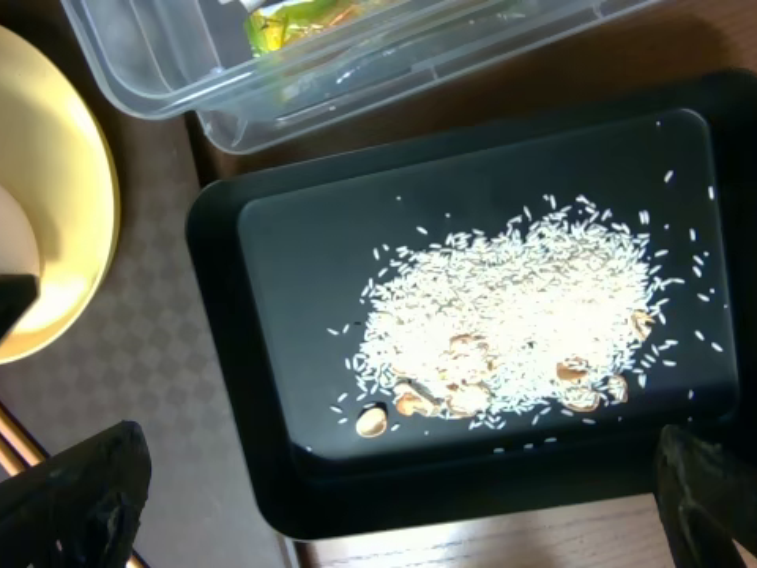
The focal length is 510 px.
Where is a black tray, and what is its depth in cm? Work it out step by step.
Location: (284, 239)
Edges: (475, 129), (556, 504)
Apparent span = √((556 − 475)² + (504 − 129)²) = 384 px
True span ≈ 19.4 cm
Distance = focal length × true span / apparent span = 510 × 19.4 / 384 = 25.8 cm
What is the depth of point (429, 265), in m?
0.271
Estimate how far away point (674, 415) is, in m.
0.275
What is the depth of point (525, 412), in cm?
28.0
